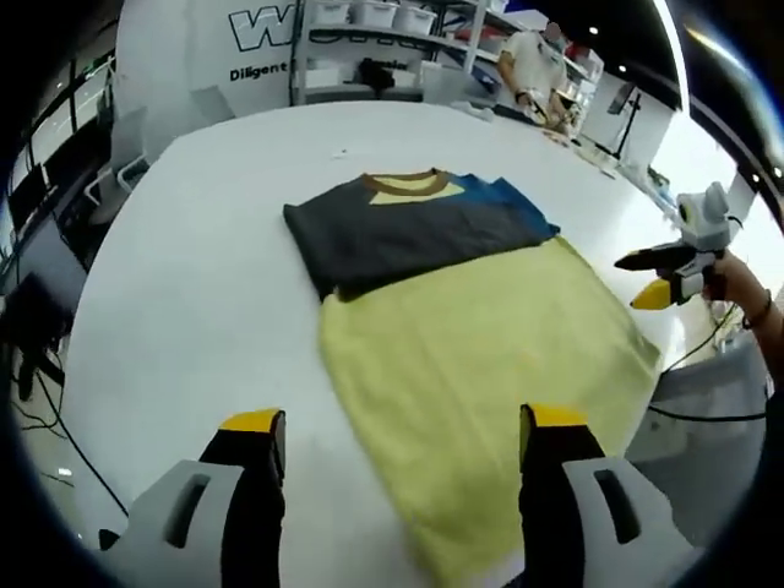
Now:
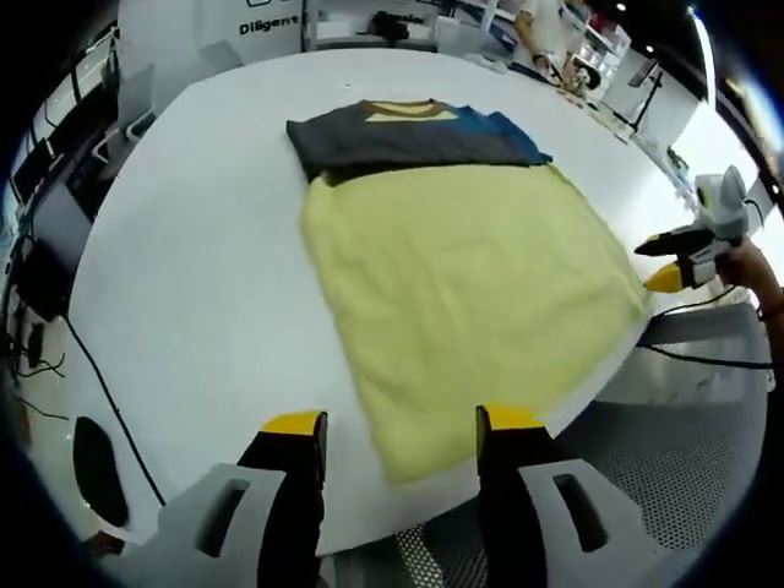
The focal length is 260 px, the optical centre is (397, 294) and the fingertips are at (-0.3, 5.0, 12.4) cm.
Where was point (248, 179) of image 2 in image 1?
[248, 283]
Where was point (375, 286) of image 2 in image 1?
[409, 427]
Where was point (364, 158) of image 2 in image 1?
[378, 268]
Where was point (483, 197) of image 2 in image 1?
[503, 300]
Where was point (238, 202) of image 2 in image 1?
[241, 316]
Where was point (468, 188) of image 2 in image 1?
[487, 290]
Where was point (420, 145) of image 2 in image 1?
[432, 239]
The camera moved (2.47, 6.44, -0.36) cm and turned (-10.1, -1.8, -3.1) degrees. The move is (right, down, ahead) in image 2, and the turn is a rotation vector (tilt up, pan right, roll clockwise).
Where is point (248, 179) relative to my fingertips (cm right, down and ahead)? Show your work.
In image 1: (248, 283)
Lens distortion: too large to triangulate
Estimated depth ≈ 21.6 cm
Right of the camera ≈ -15.4 cm
Down from the camera ≈ -11.8 cm
Offset = (right, down, depth) - fingertips = (-15.4, -11.8, 21.6) - (-0.3, 5.0, 12.4) = (-15.1, -16.8, 9.2) cm
Would closing now pinch that exact spot? no
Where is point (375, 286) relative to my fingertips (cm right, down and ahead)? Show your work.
In image 1: (409, 427)
Lens distortion: too large to triangulate
Estimated depth ≈ 17.6 cm
Right of the camera = (x - centre x) × depth / focal length = (375 - 397) × 17.6 / 260 = -1.5 cm
Down from the camera = (y - centre y) × depth / focal length = (286 - 294) × 17.6 / 260 = -0.5 cm
Offset = (right, down, depth) - fingertips = (-1.5, -0.5, 17.6) - (-0.3, 5.0, 12.4) = (-1.2, -5.5, 5.2) cm
Would closing now pinch that exact spot? no
